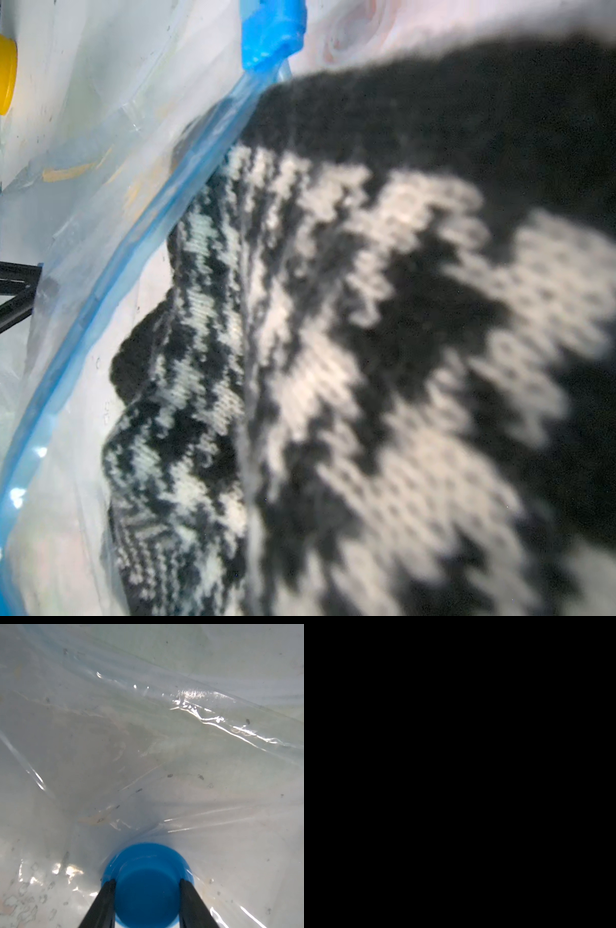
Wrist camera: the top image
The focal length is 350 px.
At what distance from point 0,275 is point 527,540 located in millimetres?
282

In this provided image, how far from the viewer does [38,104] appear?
417 mm

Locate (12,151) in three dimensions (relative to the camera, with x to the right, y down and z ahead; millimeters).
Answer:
(-357, -178, 478)

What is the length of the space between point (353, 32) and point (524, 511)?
0.161 meters

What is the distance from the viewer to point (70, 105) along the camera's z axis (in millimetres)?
352

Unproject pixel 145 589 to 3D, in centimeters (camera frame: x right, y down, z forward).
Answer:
(-3.2, 5.3, 7.3)

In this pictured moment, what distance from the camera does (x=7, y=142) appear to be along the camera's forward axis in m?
0.495

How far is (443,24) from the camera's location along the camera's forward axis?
0.112 metres

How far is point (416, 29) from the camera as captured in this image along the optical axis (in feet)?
0.392

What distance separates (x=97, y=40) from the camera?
1.042 ft

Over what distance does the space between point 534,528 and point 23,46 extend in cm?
64.5

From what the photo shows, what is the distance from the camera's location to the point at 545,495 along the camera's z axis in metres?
0.039

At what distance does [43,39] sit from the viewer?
1.361ft

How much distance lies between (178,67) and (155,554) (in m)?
0.245

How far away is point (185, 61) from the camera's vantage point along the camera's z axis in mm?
224

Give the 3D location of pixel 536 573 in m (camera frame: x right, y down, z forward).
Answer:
(0.029, 0.031, 0.039)
